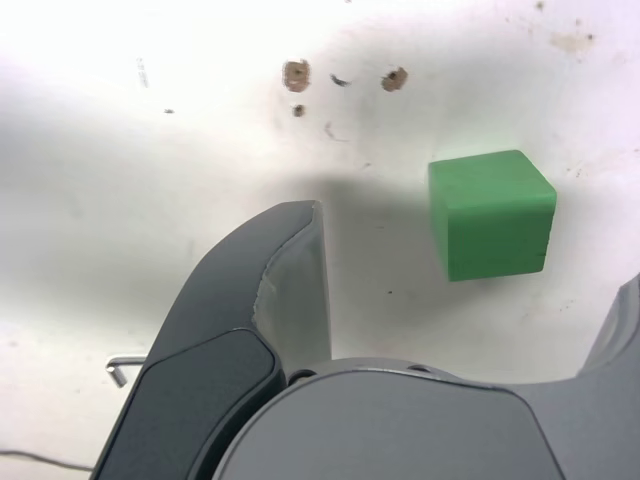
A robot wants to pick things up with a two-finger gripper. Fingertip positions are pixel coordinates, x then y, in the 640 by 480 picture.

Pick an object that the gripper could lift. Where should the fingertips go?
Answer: [[416, 244], [552, 157]]

